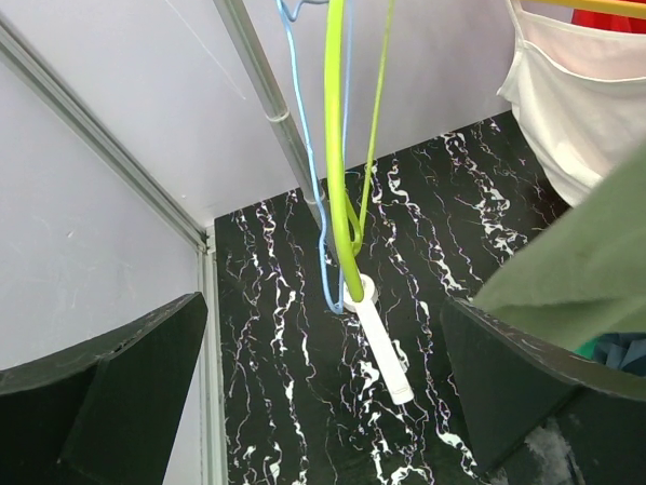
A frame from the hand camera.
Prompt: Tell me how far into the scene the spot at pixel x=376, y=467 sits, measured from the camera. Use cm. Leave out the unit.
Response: 54.3

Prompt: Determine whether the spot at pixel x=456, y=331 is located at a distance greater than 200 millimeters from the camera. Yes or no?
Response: No

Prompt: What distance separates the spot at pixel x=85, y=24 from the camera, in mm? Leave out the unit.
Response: 556

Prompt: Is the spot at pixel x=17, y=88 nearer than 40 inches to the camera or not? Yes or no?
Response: Yes

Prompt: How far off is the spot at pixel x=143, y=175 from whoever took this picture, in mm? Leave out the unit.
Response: 749

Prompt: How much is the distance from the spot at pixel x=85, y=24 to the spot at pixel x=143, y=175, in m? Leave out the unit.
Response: 0.256

